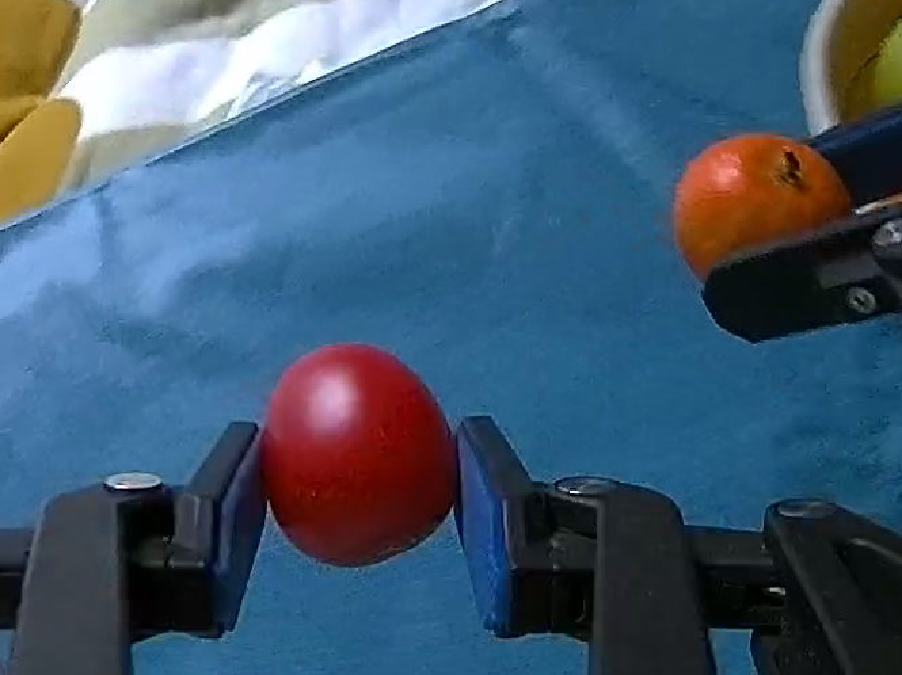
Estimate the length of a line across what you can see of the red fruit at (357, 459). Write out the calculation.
Real size: about 3.3 cm
Edges: (320, 348), (389, 556)
Size in pixels = sqrt((389 - 320)^2 + (556 - 348)^2) = 219 px
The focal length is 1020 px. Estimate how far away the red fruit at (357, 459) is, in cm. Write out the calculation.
Depth = focal length * real size / size in pixels = 1020 * 3.3 / 219 = 15.4 cm
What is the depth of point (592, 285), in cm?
29.0
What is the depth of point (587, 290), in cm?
28.9
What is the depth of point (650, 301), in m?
0.286
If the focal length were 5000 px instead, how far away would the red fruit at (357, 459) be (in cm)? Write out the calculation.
Depth = focal length * real size / size in pixels = 5000 * 3.3 / 219 = 75.3 cm
